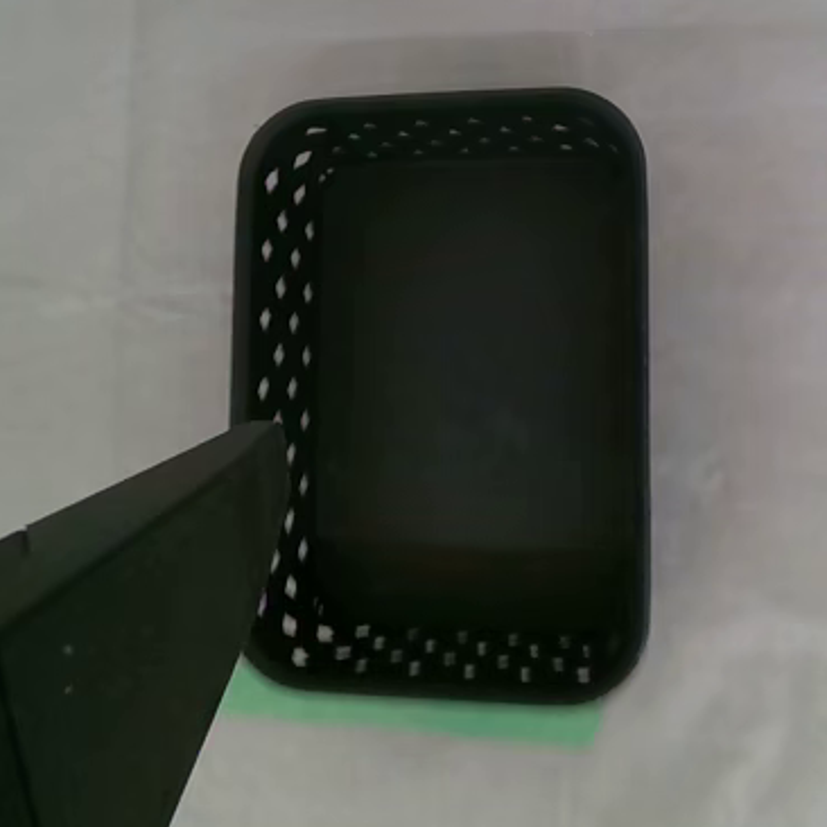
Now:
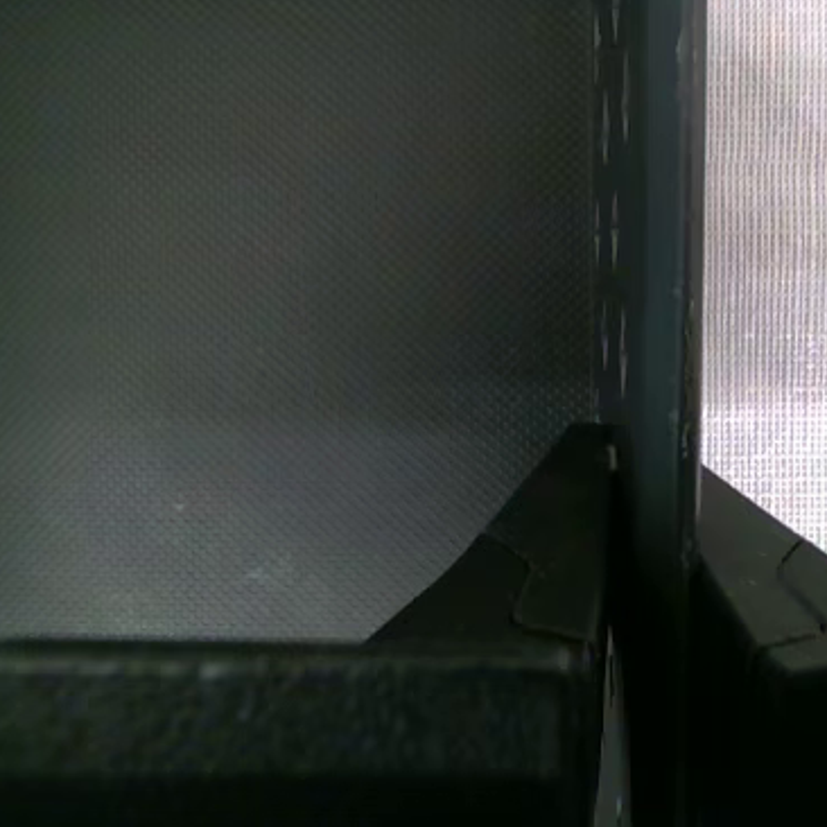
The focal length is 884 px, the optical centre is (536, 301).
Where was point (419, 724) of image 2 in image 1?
on the gripper
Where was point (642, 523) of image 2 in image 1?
on the gripper
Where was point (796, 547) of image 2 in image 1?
on the gripper
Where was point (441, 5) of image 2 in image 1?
[584, 200]
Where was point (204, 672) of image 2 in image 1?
on the gripper
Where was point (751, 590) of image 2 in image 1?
on the gripper
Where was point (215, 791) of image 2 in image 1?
on the gripper
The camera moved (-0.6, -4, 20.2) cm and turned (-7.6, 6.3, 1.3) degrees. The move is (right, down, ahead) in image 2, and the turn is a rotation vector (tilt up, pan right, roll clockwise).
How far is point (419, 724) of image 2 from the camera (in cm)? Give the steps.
In image 1: it moves with the camera, so can't triangulate
Depth ≈ 3.6 cm
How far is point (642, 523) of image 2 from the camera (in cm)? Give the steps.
In image 1: it moves with the camera, so can't triangulate
Depth ≈ 7.7 cm
